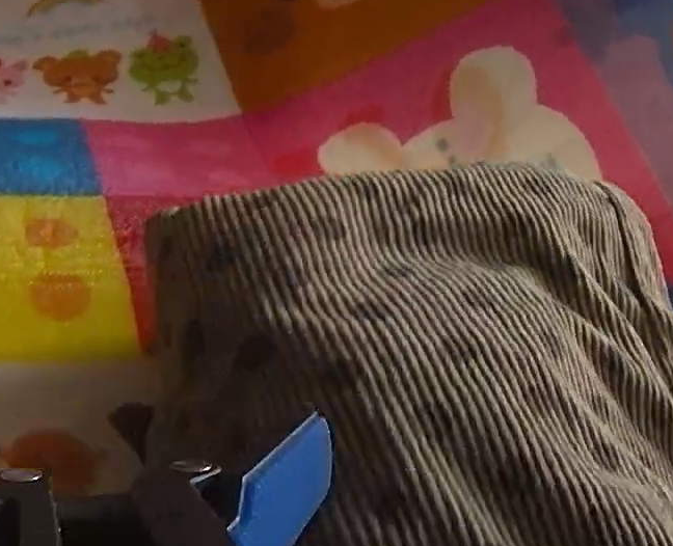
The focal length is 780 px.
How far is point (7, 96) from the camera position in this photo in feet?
1.397

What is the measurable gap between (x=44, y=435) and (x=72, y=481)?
0.062 ft

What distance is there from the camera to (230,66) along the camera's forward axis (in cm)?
48.0

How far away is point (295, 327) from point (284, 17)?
0.340 meters

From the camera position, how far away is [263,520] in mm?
113

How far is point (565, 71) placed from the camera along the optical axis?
16.73 inches

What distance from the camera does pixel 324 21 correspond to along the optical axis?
47.5 centimetres

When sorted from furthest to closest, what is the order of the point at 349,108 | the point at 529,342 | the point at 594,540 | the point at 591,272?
the point at 349,108 > the point at 591,272 > the point at 529,342 > the point at 594,540

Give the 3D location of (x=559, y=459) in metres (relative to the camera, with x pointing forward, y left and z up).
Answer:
(0.179, -0.052, -0.045)

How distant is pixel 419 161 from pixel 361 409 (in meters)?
0.272

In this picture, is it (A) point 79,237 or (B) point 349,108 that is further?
(B) point 349,108

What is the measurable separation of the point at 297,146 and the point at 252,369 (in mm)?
263

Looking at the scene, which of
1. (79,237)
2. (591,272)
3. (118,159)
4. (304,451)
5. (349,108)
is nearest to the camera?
(304,451)

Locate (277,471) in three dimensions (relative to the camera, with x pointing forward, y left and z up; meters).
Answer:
(0.119, 0.010, -0.031)

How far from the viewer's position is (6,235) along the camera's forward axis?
299 millimetres

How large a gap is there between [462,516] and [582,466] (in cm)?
3.5

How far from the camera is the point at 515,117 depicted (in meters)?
0.430

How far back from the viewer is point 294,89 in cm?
46.5

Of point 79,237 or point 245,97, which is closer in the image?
point 79,237

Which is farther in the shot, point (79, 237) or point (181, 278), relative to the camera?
point (79, 237)

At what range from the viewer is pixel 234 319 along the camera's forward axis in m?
0.206

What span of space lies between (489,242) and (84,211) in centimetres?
18.1

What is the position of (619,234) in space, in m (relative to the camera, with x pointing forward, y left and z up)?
(0.258, -0.098, 0.013)
